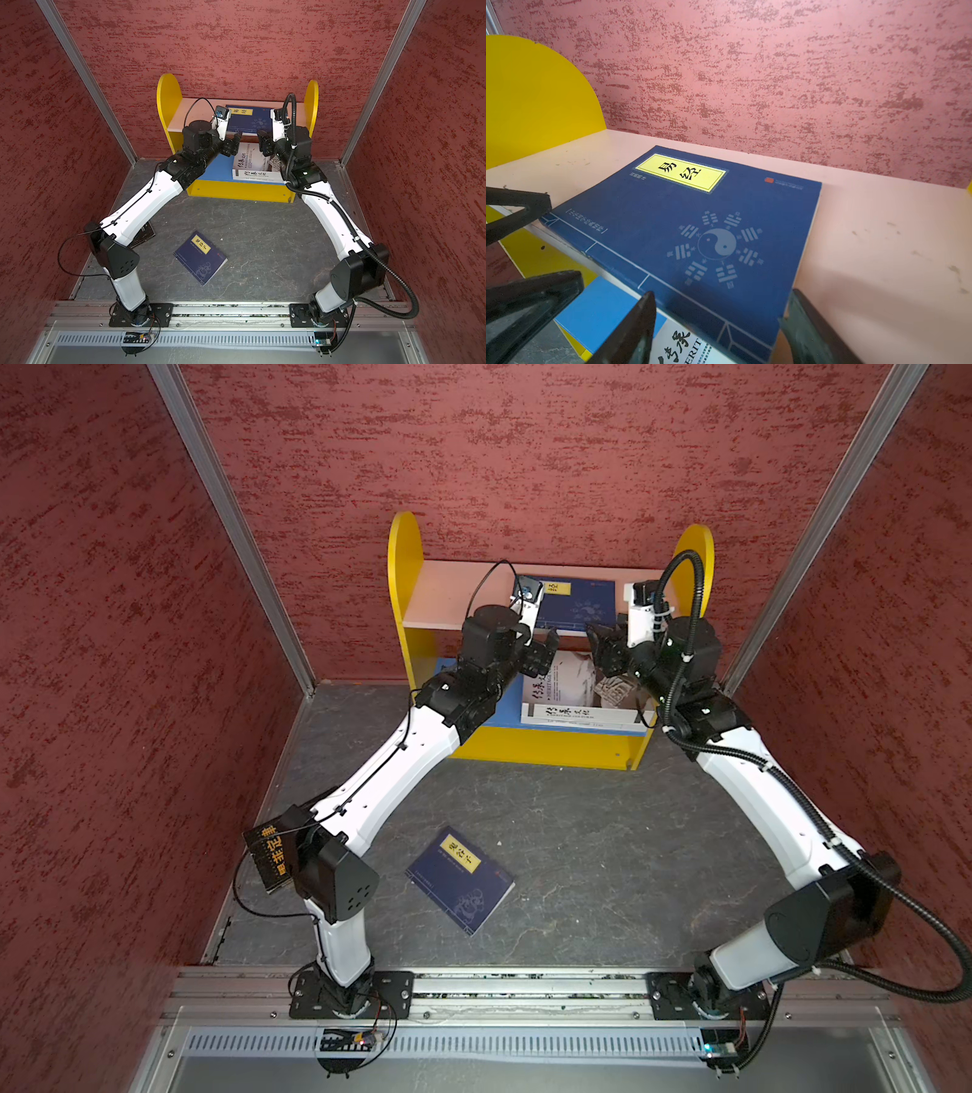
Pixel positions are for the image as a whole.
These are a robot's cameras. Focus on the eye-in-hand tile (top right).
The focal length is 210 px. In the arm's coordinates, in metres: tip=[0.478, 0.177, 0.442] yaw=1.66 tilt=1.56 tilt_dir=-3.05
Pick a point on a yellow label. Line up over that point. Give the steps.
Yellow label: at (682, 172)
Where the gripper would land: (720, 313)
Offset right in the picture ≈ -0.036 m
Offset up in the picture ≈ 0.125 m
Picture right, in the arm's axes = (cos(yaw), sin(yaw)) = (cos(1.66), sin(1.66)) = (-0.089, 0.996)
Picture up, in the arm's axes = (-sin(yaw), cos(yaw)) = (-0.996, -0.089)
Move = offset right * picture right + offset up * picture up = -0.036 * (-0.089, 0.996) + 0.125 * (-0.996, -0.089) = (-0.121, -0.047) m
Target = tip + move = (0.478, 0.177) + (-0.121, -0.047) = (0.357, 0.130) m
Distance to move = sqrt((-0.121)^2 + (-0.047)^2) = 0.130 m
Lined up already (within 0.02 m)? 0.130 >= 0.02, so no
